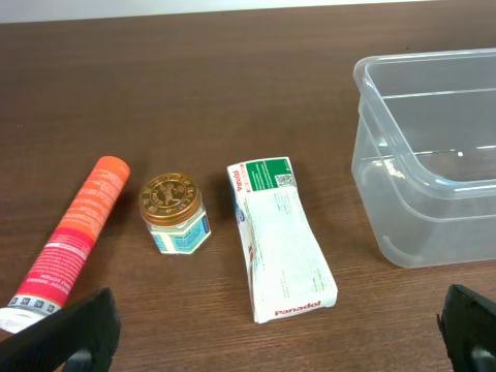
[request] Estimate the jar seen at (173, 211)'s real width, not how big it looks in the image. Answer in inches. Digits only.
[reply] 1.5
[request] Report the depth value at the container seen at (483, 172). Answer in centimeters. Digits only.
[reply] 30.7
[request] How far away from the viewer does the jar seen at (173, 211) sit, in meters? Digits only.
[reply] 0.215
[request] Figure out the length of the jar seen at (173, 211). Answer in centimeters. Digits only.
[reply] 6.0
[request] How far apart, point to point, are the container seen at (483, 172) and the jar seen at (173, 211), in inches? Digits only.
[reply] 10.7
